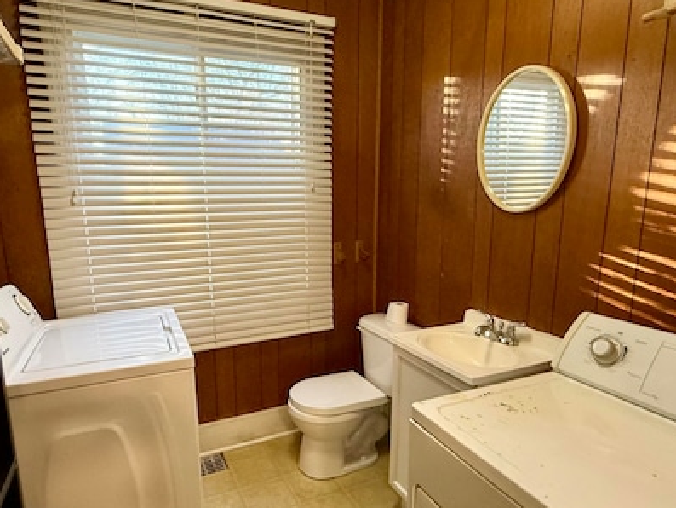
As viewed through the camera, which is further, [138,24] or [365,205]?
[365,205]

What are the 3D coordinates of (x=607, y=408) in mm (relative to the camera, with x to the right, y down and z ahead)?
(662, 385, 1140)

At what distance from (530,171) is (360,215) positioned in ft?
3.48

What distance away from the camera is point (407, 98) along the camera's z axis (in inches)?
93.2

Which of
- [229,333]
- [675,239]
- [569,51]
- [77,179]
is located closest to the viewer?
[675,239]

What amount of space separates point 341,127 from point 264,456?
180cm

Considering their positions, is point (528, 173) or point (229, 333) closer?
point (528, 173)

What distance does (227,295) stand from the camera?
90.6 inches

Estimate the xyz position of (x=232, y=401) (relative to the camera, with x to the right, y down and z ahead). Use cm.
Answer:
(-57, 80, 240)

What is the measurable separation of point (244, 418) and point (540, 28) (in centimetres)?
223

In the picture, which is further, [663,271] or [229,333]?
[229,333]

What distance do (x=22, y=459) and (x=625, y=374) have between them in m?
1.66

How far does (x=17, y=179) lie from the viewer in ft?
6.04

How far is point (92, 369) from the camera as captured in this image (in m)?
1.30

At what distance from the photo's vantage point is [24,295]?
185cm

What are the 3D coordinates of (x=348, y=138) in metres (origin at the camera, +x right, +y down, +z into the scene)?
(0.05, -0.62, 2.52)

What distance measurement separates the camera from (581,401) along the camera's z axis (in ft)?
3.85

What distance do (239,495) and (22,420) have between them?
1.15 m

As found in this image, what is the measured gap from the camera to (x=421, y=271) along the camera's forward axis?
2.34 metres

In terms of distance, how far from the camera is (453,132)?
2083 mm

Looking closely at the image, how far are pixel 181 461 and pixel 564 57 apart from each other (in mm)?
1847

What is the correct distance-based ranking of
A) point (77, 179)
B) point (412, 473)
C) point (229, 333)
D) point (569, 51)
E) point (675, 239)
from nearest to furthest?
1. point (412, 473)
2. point (675, 239)
3. point (569, 51)
4. point (77, 179)
5. point (229, 333)

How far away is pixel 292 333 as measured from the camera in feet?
8.21
